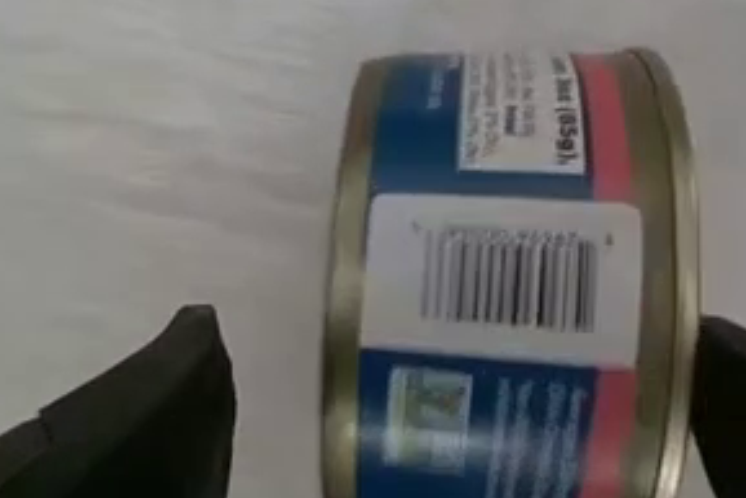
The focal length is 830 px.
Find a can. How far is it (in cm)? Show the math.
Position in the image: (512, 279)
Opposite edges: (329, 291), (694, 323)
Size in pixels = sqrt((694 - 329)^2 + (323 - 291)^2) = 366 px
True size: about 4.2 cm
Depth = focal length * true size / size in pixels = 830 * 4.2 / 366 = 9.5 cm
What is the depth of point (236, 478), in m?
0.19
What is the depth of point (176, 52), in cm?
18.0
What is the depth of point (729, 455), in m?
0.10
